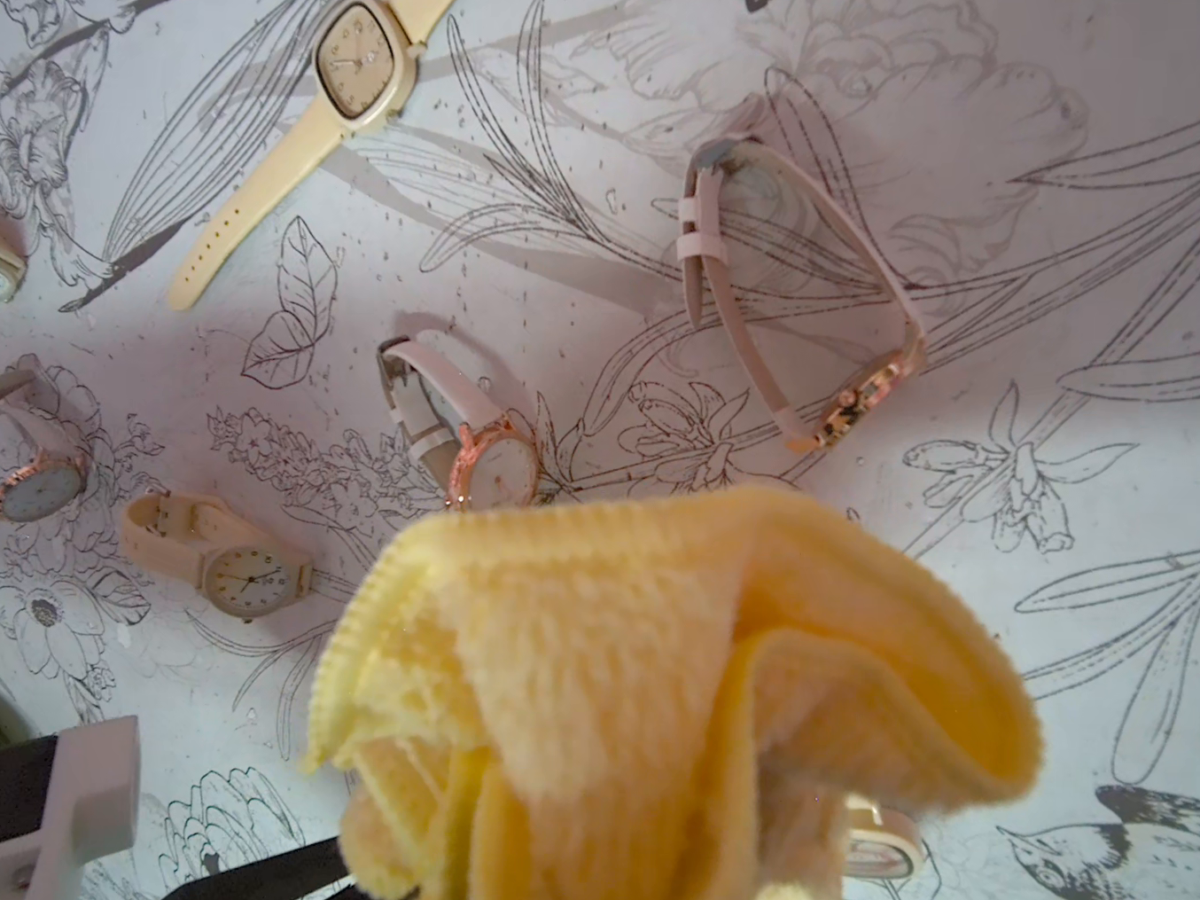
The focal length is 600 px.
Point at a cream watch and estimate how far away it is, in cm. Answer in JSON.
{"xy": [260, 582], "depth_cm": 23.1}
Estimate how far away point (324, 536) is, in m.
0.234
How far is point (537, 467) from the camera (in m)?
0.193
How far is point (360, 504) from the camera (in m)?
0.225
